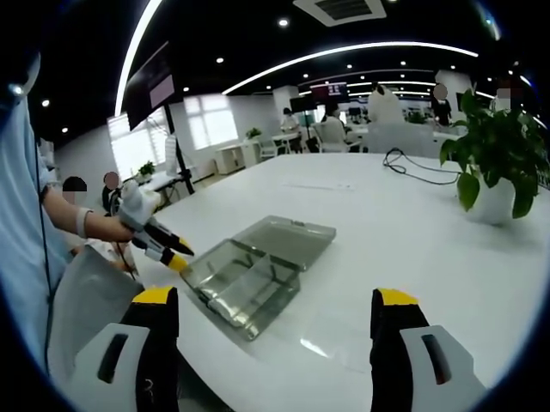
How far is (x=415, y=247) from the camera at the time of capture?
0.254 m

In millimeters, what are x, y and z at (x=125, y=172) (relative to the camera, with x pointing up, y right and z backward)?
(922, -3670, -3296)

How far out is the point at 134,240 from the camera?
0.257 meters

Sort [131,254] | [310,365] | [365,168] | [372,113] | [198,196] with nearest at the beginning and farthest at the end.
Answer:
[310,365] → [131,254] → [365,168] → [198,196] → [372,113]

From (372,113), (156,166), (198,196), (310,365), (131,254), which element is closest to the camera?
(310,365)

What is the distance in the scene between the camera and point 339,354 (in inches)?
5.72

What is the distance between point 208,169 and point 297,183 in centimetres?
469.9

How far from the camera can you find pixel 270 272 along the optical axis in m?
0.277

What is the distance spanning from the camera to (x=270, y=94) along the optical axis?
5707 mm

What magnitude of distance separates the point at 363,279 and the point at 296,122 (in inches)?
173.11

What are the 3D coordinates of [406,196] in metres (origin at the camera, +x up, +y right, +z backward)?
(0.041, 0.375, -0.424)

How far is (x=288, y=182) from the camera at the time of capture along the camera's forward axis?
72.6 centimetres

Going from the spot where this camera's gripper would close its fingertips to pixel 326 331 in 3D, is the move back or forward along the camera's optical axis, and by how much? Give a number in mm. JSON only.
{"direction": "forward", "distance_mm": 53}

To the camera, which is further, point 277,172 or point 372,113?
point 372,113

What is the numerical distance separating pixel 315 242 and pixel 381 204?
9.58 inches

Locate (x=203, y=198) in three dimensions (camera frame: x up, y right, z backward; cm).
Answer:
(5.2, -32.1, -76.8)

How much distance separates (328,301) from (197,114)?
214.93 inches

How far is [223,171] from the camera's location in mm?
4731

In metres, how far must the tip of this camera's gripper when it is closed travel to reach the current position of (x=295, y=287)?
0.118

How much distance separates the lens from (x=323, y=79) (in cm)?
446.1

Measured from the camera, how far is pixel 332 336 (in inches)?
6.70

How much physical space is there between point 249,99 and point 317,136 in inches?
173.47

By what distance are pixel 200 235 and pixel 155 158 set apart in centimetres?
463.9

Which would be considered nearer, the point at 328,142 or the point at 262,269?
the point at 262,269

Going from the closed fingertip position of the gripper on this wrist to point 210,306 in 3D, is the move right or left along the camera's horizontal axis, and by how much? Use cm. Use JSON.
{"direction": "left", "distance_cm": 8.7}

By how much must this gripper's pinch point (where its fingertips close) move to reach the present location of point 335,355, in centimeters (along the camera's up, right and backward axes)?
(-10.0, 6.3, -2.0)

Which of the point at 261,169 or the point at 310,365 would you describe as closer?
the point at 310,365
